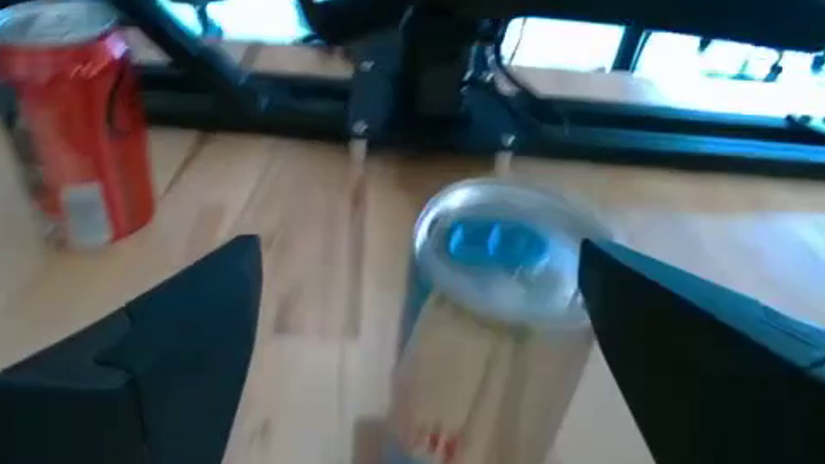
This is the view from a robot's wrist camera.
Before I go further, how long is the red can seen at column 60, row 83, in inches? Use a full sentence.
Taking its longest dimension, the red can seen at column 60, row 83 measures about 5.0 in.

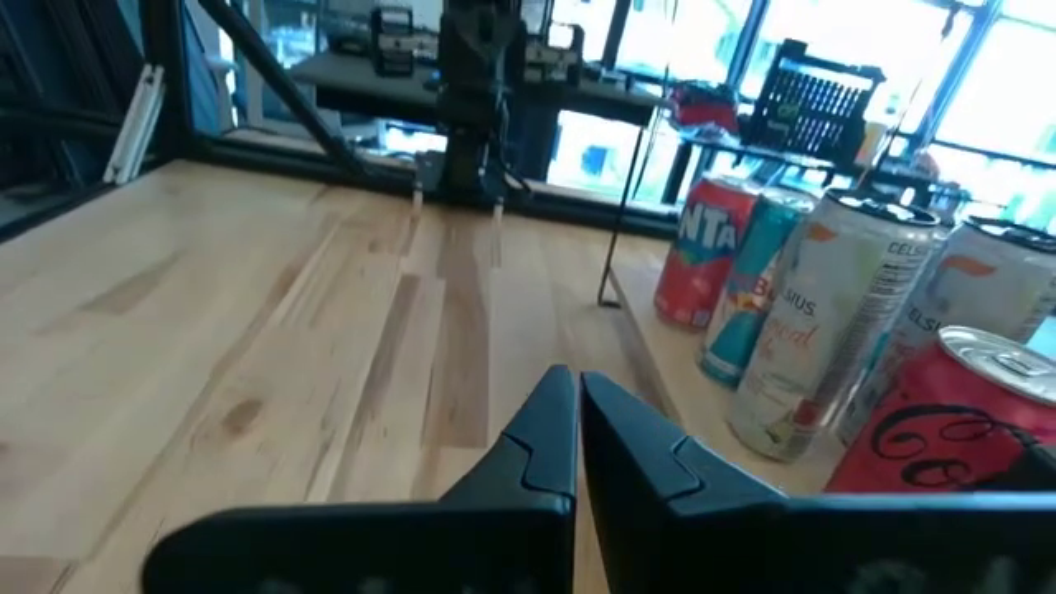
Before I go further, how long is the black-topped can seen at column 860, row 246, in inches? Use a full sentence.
Taking its longest dimension, the black-topped can seen at column 860, row 246 measures about 6.2 in.

